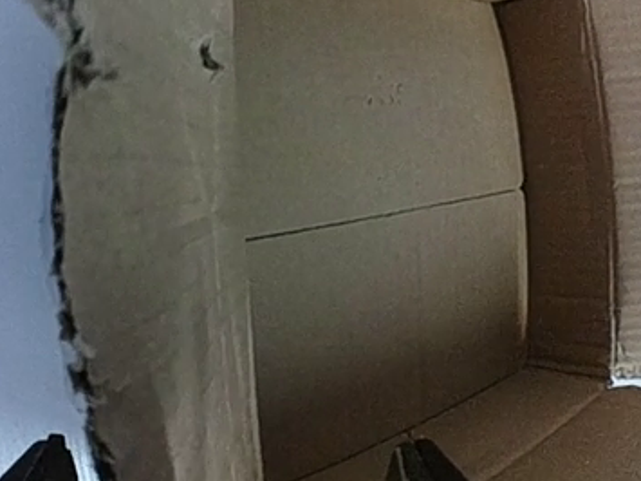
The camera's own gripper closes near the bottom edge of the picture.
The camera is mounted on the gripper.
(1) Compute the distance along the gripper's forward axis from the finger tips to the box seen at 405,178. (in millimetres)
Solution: 222 mm
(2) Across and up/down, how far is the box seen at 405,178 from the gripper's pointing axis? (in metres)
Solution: 0.089 m to the right, 0.057 m down
